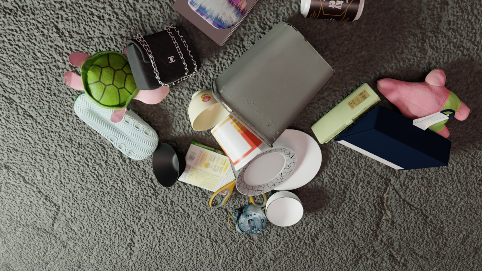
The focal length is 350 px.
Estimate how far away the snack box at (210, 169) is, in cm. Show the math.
Endpoints: (185, 161), (235, 177)
Actual span ≈ 15.1 cm
Span in pixels = √((235 − 185)² + (177 − 161)²) = 52 px
Depth = focal length × actual span ÷ span in pixels = 350 × 15.1 ÷ 52 = 101.6 cm
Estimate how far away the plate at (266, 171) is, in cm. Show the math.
Endpoints: (237, 190), (295, 153)
Actual span ≈ 19.2 cm
Span in pixels = √((295 − 237)² + (190 − 153)²) = 69 px
Depth = focal length × actual span ÷ span in pixels = 350 × 19.2 ÷ 69 = 97.4 cm
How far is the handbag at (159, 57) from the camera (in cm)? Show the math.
Endpoints: (131, 70), (196, 50)
Actual span ≈ 15.4 cm
Span in pixels = √((196 − 131)² + (70 − 50)²) = 68 px
Depth = focal length × actual span ÷ span in pixels = 350 × 15.4 ÷ 68 = 79.3 cm
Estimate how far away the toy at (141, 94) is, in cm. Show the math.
Endpoints: (68, 56), (166, 96)
Actual span ≈ 25.4 cm
Span in pixels = √((166 − 68)² + (96 − 56)²) = 106 px
Depth = focal length × actual span ÷ span in pixels = 350 × 25.4 ÷ 106 = 83.9 cm
